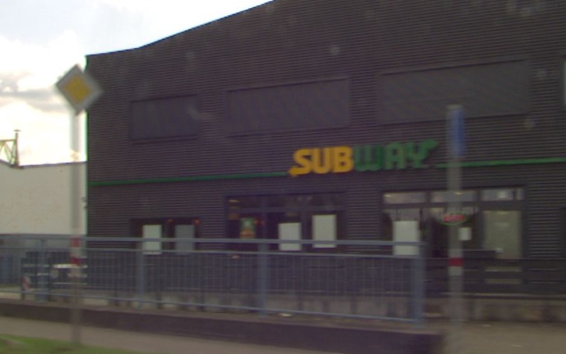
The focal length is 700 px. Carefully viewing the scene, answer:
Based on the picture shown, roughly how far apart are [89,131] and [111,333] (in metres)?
13.2

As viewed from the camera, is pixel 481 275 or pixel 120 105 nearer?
pixel 481 275

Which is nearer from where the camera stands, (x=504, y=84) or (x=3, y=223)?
(x=504, y=84)

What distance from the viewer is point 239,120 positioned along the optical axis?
1993cm

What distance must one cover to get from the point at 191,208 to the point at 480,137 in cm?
828

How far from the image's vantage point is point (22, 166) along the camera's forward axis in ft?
115

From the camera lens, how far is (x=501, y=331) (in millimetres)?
12687

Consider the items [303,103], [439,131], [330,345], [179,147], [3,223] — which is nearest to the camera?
[330,345]

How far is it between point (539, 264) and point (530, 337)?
2.36 meters

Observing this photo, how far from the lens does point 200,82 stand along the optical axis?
2048 centimetres

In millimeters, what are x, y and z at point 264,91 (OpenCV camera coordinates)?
(-513, -2274, 19754)

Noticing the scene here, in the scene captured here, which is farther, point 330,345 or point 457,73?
point 457,73

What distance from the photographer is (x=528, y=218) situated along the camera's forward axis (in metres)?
16.7

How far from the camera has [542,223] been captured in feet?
54.5

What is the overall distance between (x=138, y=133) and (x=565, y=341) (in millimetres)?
13912

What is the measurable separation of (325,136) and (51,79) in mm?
12039

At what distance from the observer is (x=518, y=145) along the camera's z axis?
668 inches

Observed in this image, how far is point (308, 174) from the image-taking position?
1892 cm

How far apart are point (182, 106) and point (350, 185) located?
5697mm

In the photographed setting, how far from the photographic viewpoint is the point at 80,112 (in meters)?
7.51

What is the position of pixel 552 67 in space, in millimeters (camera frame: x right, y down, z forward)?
(6392, -2476, 16874)

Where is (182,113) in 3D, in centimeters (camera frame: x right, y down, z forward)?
(-299, -178, 2072)

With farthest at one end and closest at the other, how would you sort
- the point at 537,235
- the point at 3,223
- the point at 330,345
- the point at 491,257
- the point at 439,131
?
the point at 3,223 > the point at 439,131 > the point at 537,235 > the point at 491,257 > the point at 330,345
